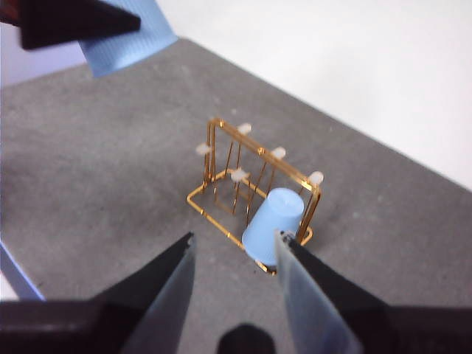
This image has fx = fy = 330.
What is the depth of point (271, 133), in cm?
81.9
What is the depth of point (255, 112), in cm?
87.3
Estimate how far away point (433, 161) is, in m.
0.799
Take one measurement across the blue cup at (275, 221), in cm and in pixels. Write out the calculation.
Physical span ≈ 12.3 cm
Endpoints: (253, 258), (294, 192)
Apparent span = √((294 - 253)² + (258 - 192)²) = 78 px
